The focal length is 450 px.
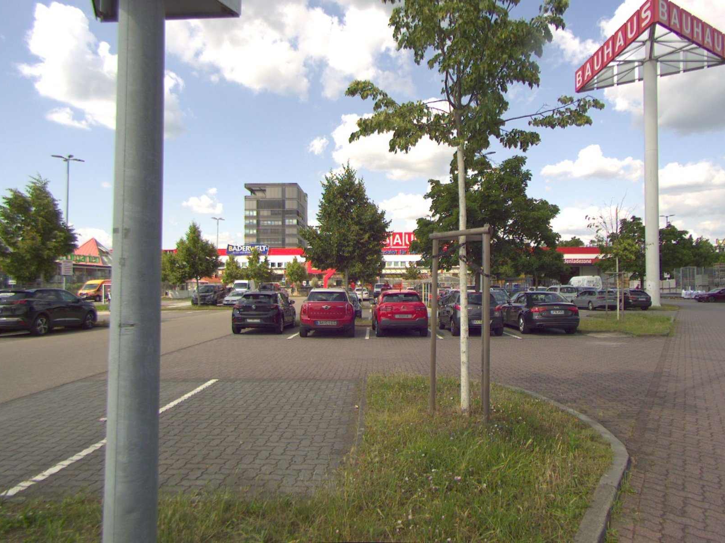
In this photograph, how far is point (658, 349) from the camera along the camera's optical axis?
10.5 m

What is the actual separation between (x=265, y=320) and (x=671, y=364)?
11229 mm

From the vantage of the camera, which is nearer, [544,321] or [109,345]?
[109,345]

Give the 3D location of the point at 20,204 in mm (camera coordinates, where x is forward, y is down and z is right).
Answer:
(18824, -2691, -14261)

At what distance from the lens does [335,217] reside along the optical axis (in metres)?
19.0

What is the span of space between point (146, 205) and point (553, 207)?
19142 millimetres

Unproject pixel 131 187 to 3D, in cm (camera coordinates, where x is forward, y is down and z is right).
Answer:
(205, -37, -105)

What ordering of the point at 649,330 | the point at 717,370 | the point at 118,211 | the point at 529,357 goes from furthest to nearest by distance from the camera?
the point at 649,330, the point at 529,357, the point at 717,370, the point at 118,211

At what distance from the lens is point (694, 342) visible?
11773 millimetres

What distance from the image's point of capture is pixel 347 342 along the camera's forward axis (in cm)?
1286

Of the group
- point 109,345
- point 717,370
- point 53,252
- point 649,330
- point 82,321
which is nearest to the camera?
point 717,370

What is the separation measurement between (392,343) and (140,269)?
10429 mm

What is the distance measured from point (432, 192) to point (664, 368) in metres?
12.8

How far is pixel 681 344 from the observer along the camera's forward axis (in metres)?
11.4

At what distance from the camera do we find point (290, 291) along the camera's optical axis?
240 feet

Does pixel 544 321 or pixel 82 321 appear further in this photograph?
pixel 82 321

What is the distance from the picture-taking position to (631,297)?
31.5m

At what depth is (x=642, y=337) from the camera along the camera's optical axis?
12.7m

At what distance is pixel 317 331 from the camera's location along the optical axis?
51.6ft

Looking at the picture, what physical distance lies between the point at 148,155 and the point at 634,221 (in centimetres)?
4186

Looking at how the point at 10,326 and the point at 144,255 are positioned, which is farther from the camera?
the point at 10,326

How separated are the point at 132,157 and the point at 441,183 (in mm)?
19787

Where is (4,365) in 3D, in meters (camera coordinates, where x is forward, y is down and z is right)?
(8.60, 1.73, -6.83)
